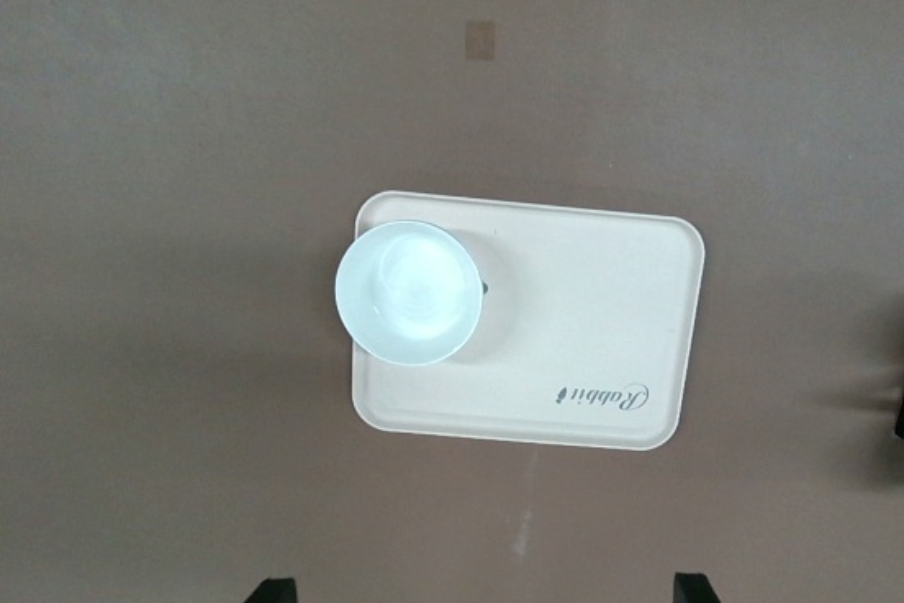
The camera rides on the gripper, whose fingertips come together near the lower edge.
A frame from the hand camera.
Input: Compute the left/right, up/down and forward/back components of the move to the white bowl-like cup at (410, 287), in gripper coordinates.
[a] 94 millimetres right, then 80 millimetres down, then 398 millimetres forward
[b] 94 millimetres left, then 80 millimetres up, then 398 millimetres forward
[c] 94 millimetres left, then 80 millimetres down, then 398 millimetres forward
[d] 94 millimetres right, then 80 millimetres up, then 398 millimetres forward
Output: [b]
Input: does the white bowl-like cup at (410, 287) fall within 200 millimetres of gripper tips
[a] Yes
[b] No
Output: [b]
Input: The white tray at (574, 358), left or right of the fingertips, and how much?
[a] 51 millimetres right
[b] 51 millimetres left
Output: [a]
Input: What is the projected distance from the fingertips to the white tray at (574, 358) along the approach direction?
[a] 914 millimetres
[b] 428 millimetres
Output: [b]
